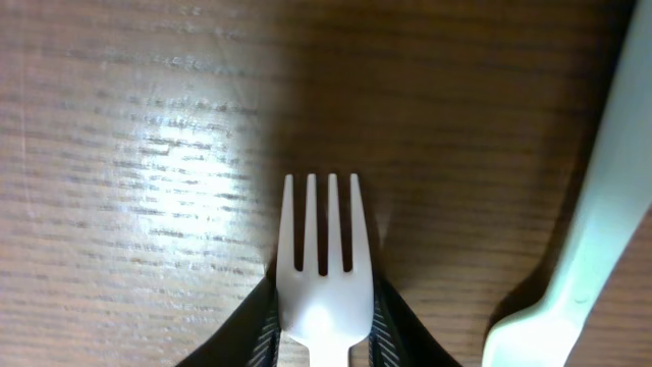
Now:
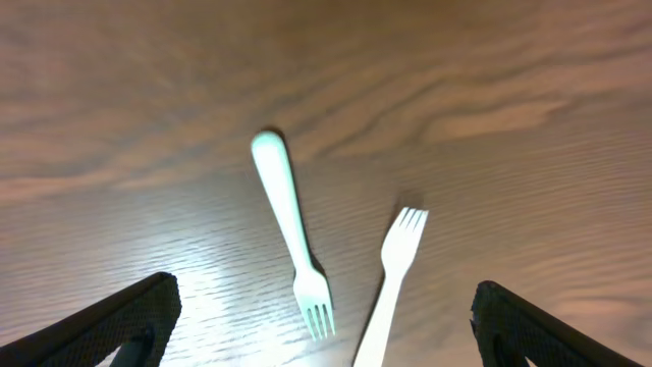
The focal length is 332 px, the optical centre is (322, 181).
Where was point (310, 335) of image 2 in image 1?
out of view
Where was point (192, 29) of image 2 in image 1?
out of view
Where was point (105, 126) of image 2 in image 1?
out of view
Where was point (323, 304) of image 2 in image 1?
out of view
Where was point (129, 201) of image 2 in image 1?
out of view
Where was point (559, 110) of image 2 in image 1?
out of view
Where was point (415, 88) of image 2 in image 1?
out of view
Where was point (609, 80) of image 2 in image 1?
out of view
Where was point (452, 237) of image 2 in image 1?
out of view
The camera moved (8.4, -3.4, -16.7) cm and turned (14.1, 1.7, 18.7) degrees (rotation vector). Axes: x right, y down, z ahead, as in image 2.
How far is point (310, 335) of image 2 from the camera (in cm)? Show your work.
Match in image 1: out of view, so can't triangulate
Depth by eye ≈ 26.8 cm
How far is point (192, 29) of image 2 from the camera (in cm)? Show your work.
Match in image 1: out of view, so can't triangulate
Depth by eye ≈ 21.3 cm
